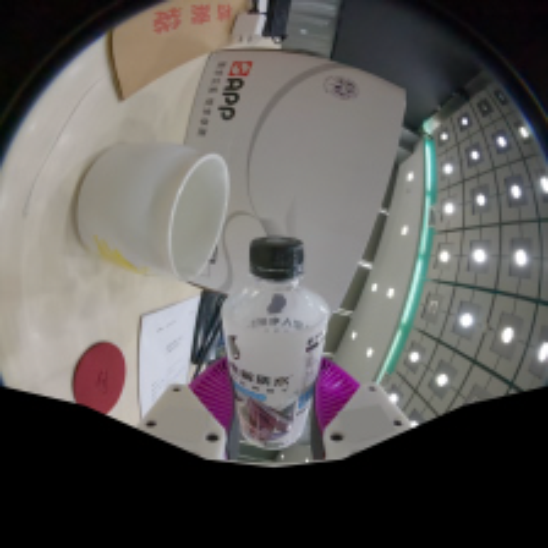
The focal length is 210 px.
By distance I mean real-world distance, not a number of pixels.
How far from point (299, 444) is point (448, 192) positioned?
6.020 meters

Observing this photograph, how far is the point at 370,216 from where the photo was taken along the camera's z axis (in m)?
0.192

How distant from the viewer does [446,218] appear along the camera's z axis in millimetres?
2311

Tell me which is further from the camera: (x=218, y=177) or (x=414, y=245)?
(x=414, y=245)

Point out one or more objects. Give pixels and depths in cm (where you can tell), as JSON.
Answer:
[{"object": "small clear bottle", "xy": [272, 355]}, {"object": "white cup", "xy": [152, 209], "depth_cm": 8.2}, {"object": "pale table", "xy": [74, 307]}, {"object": "dark panel", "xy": [373, 35]}, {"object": "red round disc", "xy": [103, 375]}, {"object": "cardboard box", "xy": [209, 74]}]

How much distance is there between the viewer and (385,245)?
4.443 metres

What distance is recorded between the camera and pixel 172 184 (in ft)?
0.270

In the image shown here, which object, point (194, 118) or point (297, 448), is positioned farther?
point (297, 448)

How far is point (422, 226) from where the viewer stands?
2941 millimetres

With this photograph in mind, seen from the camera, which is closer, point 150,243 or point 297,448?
point 150,243

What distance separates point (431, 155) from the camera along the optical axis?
8.780ft

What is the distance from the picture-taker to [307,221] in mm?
207

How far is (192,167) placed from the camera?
87 millimetres

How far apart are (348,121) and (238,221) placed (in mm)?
154

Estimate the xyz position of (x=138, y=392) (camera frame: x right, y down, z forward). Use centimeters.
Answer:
(-18.6, 16.2, 20.8)

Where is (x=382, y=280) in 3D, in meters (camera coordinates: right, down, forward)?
(2.311, 0.155, 4.191)

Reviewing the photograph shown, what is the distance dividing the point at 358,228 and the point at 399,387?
11.057 ft

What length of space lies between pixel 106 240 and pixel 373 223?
0.722 ft
